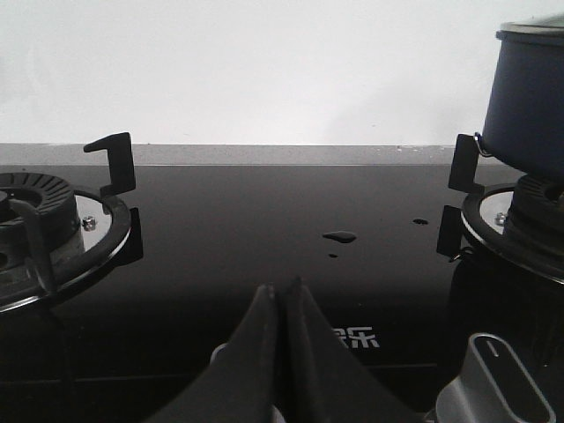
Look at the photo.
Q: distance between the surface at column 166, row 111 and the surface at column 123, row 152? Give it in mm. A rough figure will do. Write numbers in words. one hundred ninety-two millimetres
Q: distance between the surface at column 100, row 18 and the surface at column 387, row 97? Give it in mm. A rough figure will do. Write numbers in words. three hundred forty-eight millimetres
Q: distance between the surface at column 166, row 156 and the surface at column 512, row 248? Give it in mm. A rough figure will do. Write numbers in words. three hundred seventy millimetres
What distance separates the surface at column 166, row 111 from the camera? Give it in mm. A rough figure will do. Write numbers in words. five hundred thirty-eight millimetres
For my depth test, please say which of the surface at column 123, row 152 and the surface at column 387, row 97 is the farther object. the surface at column 387, row 97
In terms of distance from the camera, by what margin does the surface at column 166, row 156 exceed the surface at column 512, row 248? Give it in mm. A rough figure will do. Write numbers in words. two hundred nine millimetres
